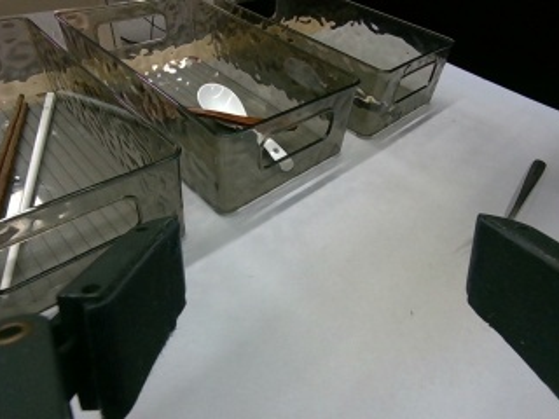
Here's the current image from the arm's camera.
Input: Give the depth of point (496, 393) relative to the camera. Roughly is fine. Use a full sentence.
Output: The range from the camera to point (496, 393) is 22 cm.
Input: Guess how far point (152, 281) is from the lens. Roughly is fine. Use a full sentence.
Output: The depth at point (152, 281) is 8 cm.
Input: Give the 3D distance separating point (107, 124) and point (194, 103). Roughly is fine. Use a full sentence.
Output: A straight line from point (107, 124) to point (194, 103) would be 12 cm long.
Input: how far away is point (510, 210) from the camera in this shot
Roughly is fine. Use a full sentence.
Output: The distance between the lens and point (510, 210) is 34 cm.
Input: Between point (130, 292) and point (257, 105), which is at greater depth? Use a full sentence.
Output: Between point (130, 292) and point (257, 105), the greater distance from the camera belongs to point (257, 105).
Input: camera to point (194, 103) longer than camera to point (107, 124)?
Output: yes
Input: Taking depth into account, what's the distance between point (130, 292) and point (152, 281)? Roughly is fine. Use a full sentence.
Output: As the crow flies, point (130, 292) to point (152, 281) is 1 cm.
